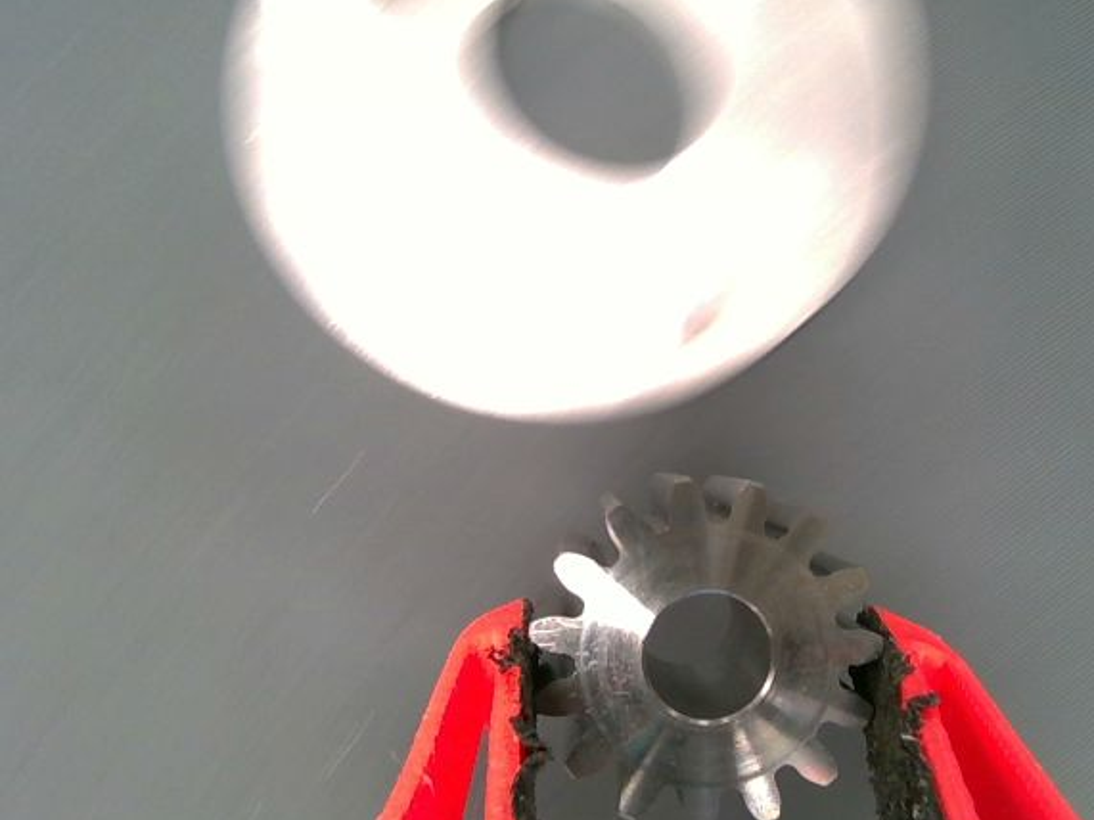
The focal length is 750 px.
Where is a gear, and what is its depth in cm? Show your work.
Location: (686, 721)
Edge pixels: (619, 793), (791, 510)
Span in pixels = √((791 - 619)² + (793 - 510)²) = 331 px
Actual span ≈ 3.9 cm
Distance = focal length · actual span / span in pixels = 750 · 3.9 / 331 = 8.8 cm
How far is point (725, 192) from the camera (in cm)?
15.8
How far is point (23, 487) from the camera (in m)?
0.140
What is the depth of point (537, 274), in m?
0.150
